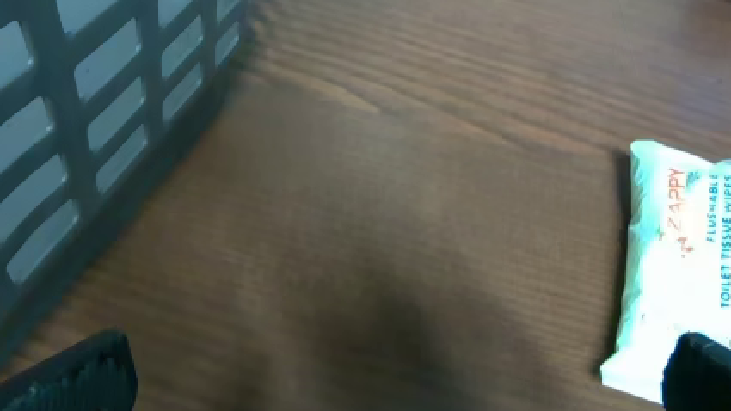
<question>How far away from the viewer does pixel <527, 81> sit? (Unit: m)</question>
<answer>0.326m</answer>
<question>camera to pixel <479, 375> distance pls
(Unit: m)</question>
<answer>0.218m</answer>
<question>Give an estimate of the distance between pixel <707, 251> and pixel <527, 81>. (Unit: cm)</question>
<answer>14.4cm</answer>
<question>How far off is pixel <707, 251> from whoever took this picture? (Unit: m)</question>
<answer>0.227m</answer>
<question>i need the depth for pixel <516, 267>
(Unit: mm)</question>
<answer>249mm</answer>
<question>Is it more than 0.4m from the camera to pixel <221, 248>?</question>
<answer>no</answer>
